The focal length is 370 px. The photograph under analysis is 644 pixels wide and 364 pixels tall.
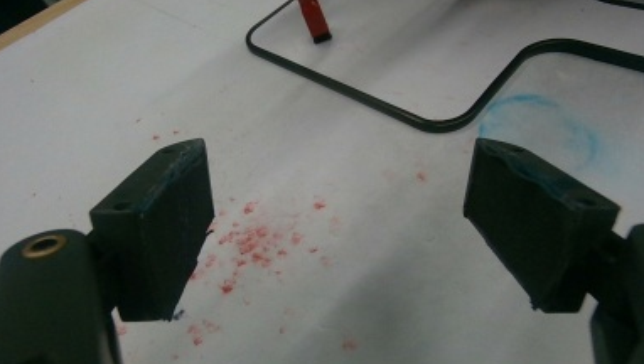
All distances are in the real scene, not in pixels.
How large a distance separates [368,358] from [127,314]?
0.076 m

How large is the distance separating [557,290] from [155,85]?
0.240 meters

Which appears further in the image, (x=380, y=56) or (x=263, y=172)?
(x=380, y=56)

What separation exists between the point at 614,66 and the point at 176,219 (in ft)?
0.659

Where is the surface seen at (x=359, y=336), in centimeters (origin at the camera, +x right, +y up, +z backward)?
(1.3, -5.3, -12.4)

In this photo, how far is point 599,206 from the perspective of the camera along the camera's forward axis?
69mm

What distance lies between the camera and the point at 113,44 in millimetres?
280

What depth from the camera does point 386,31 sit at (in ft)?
0.704

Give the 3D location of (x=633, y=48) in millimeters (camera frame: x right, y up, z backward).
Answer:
(145, 62, -171)

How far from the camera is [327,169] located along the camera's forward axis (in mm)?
168

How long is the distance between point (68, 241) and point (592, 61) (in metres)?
0.219

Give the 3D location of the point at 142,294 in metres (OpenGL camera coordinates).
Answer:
(-0.039, -0.024, -0.078)

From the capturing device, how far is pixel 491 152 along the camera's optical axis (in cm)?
9.3

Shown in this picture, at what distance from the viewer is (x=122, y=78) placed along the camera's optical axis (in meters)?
0.250

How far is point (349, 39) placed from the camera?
21.8cm

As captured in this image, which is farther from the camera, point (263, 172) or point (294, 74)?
point (294, 74)

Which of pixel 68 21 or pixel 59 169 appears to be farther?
pixel 68 21

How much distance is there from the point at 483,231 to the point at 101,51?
299 millimetres

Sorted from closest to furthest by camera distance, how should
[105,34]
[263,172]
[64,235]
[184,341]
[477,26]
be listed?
[64,235]
[184,341]
[263,172]
[477,26]
[105,34]

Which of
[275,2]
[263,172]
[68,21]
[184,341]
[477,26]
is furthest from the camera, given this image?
[68,21]

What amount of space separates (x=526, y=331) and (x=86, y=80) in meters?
0.297

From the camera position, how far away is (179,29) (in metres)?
0.273

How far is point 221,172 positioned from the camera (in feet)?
0.592
